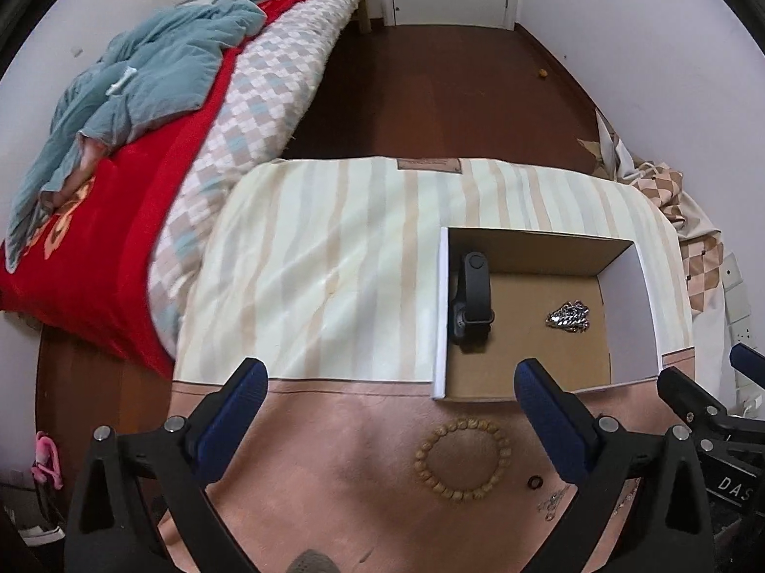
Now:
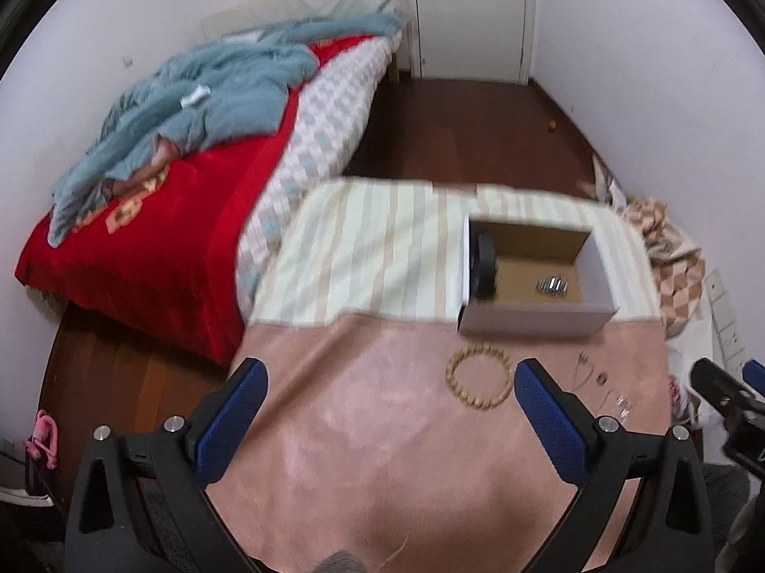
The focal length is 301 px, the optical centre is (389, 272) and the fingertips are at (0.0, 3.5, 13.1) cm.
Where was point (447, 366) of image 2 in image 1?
[416, 451]
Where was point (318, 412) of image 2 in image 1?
[260, 500]
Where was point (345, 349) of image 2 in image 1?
[280, 430]
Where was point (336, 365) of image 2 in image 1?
[272, 451]
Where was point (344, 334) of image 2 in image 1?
[274, 411]
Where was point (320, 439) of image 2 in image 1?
[268, 528]
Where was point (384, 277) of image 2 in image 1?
[323, 321]
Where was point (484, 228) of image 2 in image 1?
[474, 240]
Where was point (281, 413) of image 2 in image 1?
[221, 498]
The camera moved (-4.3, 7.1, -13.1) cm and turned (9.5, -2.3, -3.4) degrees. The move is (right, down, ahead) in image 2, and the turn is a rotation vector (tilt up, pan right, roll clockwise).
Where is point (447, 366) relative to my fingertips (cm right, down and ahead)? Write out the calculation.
In image 1: (416, 451)
Lens distortion: too large to triangulate
Depth: about 31.1 cm
Right of the camera: about 6.3 cm
Down from the camera: about 10.2 cm
Offset = (right, down, depth) - fingertips = (6.3, 10.2, 31.1) - (0.0, 3.5, 13.1) = (6.3, 6.7, 18.0) cm
Between the fingers? no
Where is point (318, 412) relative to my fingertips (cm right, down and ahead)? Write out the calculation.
In image 1: (260, 500)
Lens distortion: too large to triangulate
Depth: about 29.0 cm
Right of the camera: about -7.6 cm
Down from the camera: about 15.0 cm
Offset = (right, down, depth) - fingertips = (-7.6, 15.0, 29.0) - (0.0, 3.5, 13.1) = (-7.6, 11.5, 15.9) cm
Between the fingers? no
